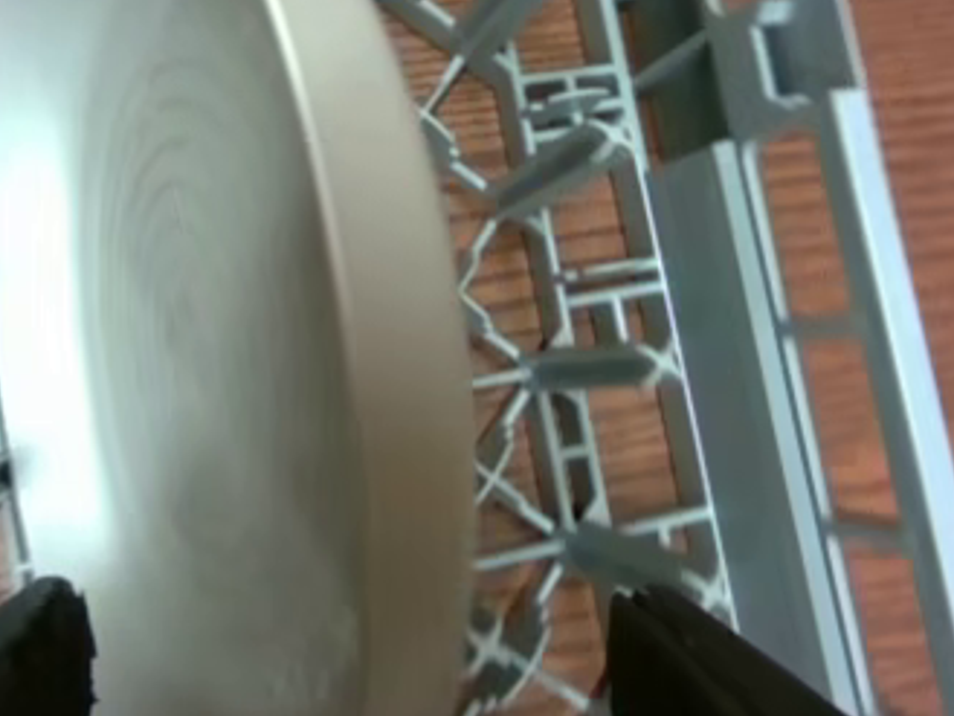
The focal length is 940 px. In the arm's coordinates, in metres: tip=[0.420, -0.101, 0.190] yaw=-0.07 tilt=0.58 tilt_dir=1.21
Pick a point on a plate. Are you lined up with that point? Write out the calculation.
Plate: at (236, 404)
Spot straight below the gripper: (346, 633)
Error right in the image ~ -0.007 m
Error up in the image ~ 0.024 m
Image right, in the arm's axes = (cos(yaw), sin(yaw)) = (cos(-0.07), sin(-0.07)) = (0.998, -0.070)
Image up, in the arm's axes = (-sin(yaw), cos(yaw)) = (0.070, 0.998)
Move = error right * image right + error up * image up = -0.007 * (0.998, -0.070) + 0.024 * (0.070, 0.998) = (-0.005, 0.024) m
New position = tip + move = (0.420, -0.101) + (-0.005, 0.024) = (0.415, -0.077) m
Length of the move = sqrt((-0.005)**2 + 0.024**2) = 0.025 m
Lined up (within 0.02 m)? 0.025 >= 0.02, so no
